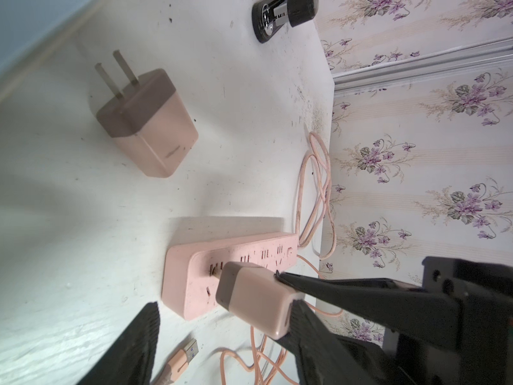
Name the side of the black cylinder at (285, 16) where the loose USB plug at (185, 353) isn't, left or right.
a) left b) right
b) right
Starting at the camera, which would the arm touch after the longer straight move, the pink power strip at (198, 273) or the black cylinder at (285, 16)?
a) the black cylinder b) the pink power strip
a) the black cylinder
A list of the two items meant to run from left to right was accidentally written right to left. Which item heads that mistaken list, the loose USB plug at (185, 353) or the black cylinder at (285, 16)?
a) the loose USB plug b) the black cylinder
b) the black cylinder
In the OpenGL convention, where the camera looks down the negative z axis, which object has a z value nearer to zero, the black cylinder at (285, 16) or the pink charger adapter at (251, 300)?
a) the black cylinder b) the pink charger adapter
b) the pink charger adapter
